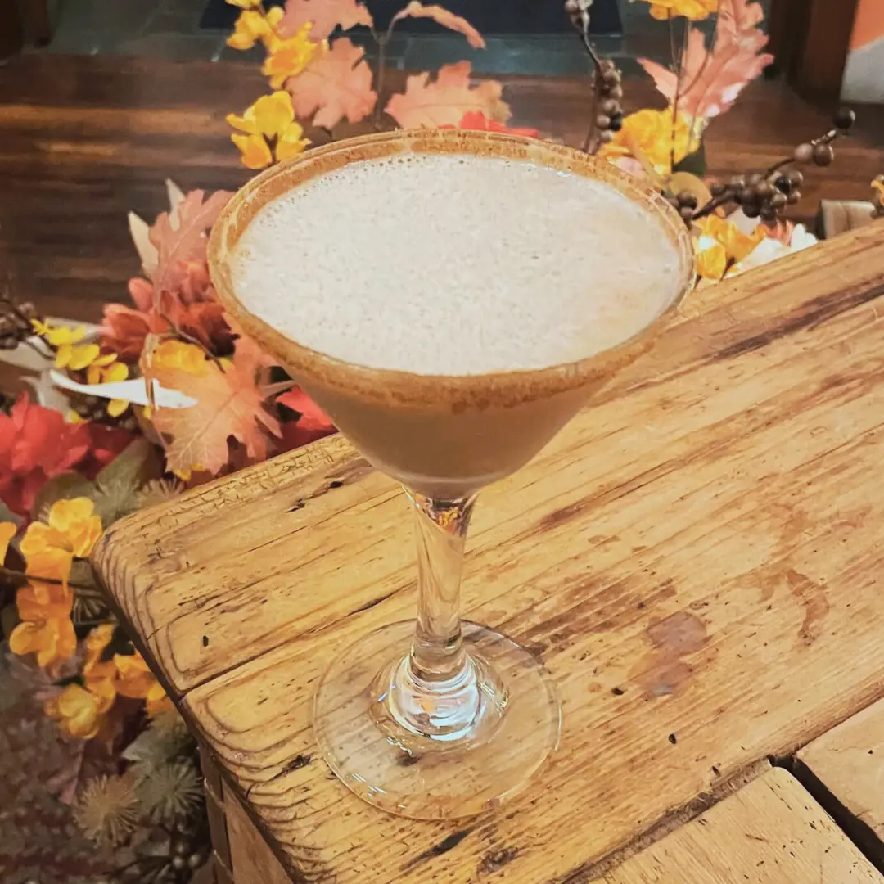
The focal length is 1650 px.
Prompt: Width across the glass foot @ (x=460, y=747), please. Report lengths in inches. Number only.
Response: 2.7

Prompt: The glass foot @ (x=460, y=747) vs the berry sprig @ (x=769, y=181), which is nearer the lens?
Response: glass foot

